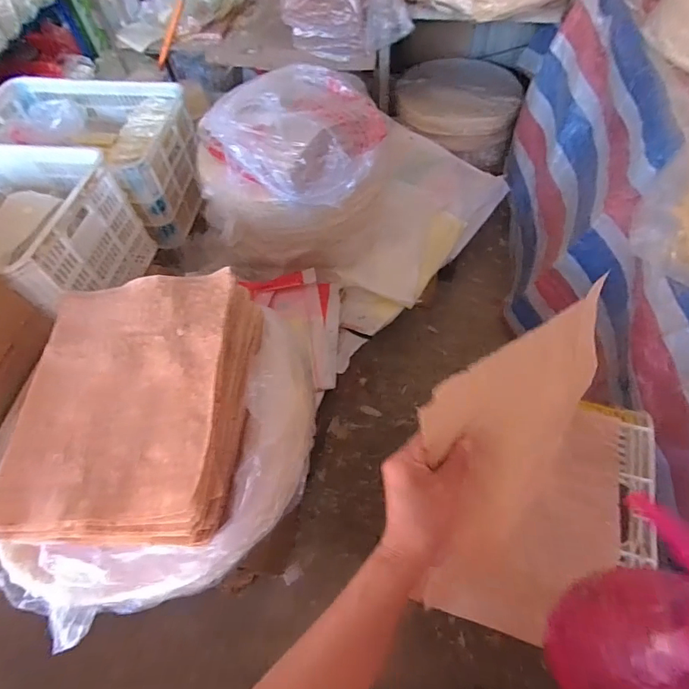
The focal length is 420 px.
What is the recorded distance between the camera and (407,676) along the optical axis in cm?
104.2

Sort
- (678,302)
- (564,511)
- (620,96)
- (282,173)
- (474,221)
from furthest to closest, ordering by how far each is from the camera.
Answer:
(474,221) > (620,96) > (282,173) > (678,302) > (564,511)

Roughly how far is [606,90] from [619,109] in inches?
5.57

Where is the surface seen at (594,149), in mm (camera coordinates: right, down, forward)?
(825, -646, 1374)

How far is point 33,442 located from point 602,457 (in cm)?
92.4

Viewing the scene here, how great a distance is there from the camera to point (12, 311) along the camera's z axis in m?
0.872

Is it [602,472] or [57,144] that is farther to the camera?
[57,144]

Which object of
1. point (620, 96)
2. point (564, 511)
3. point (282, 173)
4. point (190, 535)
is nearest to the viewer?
point (190, 535)

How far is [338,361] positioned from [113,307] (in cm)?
73.2

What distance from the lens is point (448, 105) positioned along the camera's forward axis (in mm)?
2060

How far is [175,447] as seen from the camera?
22.31 inches

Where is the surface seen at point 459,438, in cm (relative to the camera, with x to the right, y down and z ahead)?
(10.2, 8.4, 37.1)

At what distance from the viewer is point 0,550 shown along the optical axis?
2.102ft

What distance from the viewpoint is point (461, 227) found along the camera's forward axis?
1580 mm

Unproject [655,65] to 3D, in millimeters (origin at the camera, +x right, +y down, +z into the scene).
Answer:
(845, -756, 1127)

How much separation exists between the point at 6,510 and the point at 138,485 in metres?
0.191

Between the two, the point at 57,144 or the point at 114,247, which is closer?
the point at 114,247

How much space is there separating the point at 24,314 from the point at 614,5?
191.5cm

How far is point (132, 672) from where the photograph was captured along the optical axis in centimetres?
115.4

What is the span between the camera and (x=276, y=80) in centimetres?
125.5

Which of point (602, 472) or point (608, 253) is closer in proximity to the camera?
point (602, 472)

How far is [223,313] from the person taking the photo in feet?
2.165

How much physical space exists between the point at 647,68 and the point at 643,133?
0.258 metres
